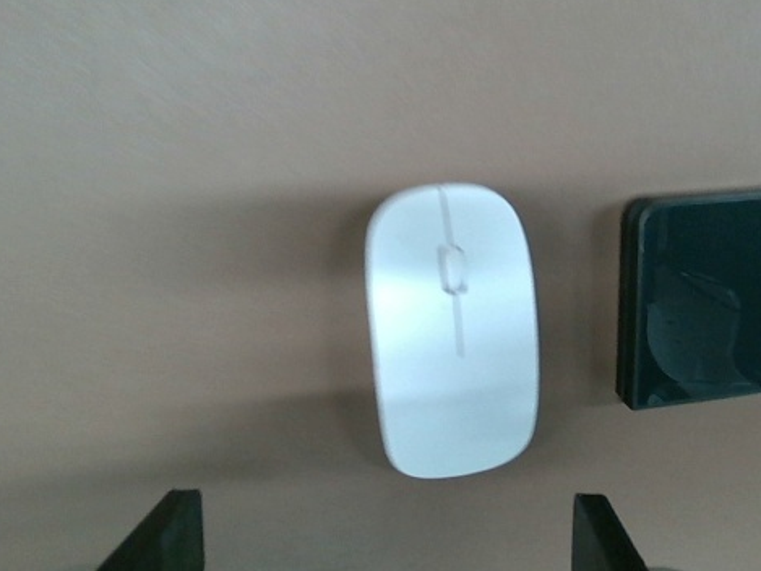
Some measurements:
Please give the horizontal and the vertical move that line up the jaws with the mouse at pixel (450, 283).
To center the mouse at pixel (450, 283) on the tool axis, the gripper moves 1.8 cm right and 5.2 cm up.
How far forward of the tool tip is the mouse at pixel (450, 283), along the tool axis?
The fingertips would draw even with the mouse at pixel (450, 283) after a forward move of 6.1 cm.
